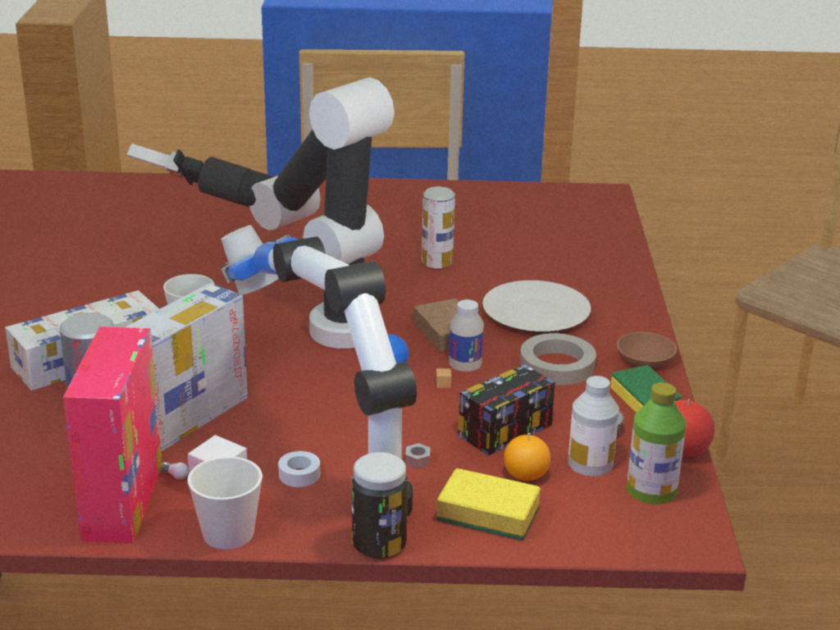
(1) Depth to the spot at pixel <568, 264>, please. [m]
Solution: From where the picture was taken, the spot at pixel <568, 264> is about 2.38 m away.
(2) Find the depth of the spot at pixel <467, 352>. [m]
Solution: Relative to the camera, the spot at pixel <467, 352> sits at a depth of 2.04 m.
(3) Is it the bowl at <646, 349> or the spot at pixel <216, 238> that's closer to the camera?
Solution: Out of the bowl at <646, 349> and the spot at pixel <216, 238>, closest to the camera is the bowl at <646, 349>.
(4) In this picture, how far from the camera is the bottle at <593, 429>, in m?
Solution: The range from the camera to the bottle at <593, 429> is 1.79 m.
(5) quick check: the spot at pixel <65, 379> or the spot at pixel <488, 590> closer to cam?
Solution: Depth-wise, of the spot at pixel <65, 379> and the spot at pixel <488, 590>, the nearer is the spot at pixel <65, 379>.
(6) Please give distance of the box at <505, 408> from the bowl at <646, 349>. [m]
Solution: The distance from the box at <505, 408> to the bowl at <646, 349> is 0.36 m.
